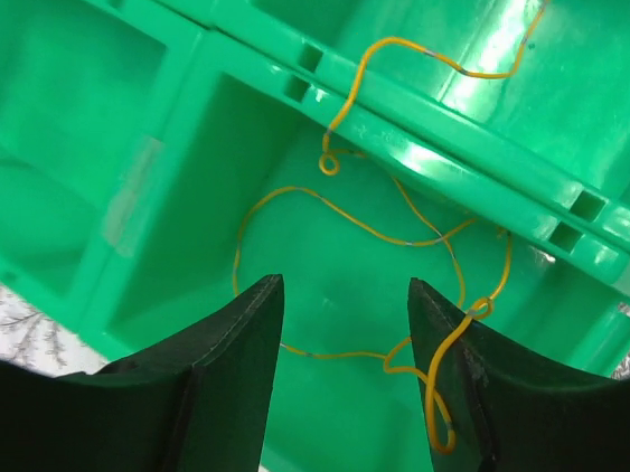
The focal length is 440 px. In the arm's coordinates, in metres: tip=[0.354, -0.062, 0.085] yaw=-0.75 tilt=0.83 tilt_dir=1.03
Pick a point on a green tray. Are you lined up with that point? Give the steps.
Green tray: at (135, 187)
Going straight down, the gripper lands at: (376, 264)
Error right in the image ≈ -0.069 m
Error up in the image ≈ 0.034 m
Image right, in the arm's axes = (cos(yaw), sin(yaw)) = (cos(-0.75), sin(-0.75)) = (0.732, -0.682)
Image up, in the arm's axes = (-sin(yaw), cos(yaw)) = (0.682, 0.732)
Move = error right · image right + error up · image up = -0.069 · (0.732, -0.682) + 0.034 · (0.682, 0.732) = (-0.027, 0.072) m
New position = tip + move = (0.354, -0.062) + (-0.027, 0.072) = (0.327, 0.010) m
Distance to move = √((-0.027)² + 0.072²) = 0.077 m
Lined up (within 0.02 m)? 0.077 ≥ 0.02, so no
